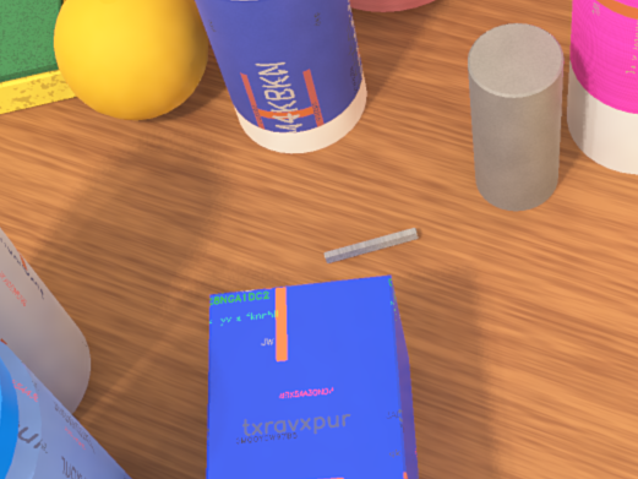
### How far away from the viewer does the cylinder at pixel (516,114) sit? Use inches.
15.5in.

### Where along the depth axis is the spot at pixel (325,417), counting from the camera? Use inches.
13.5in.

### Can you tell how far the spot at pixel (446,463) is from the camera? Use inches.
15.7in.

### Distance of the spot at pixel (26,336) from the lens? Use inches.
15.1in.

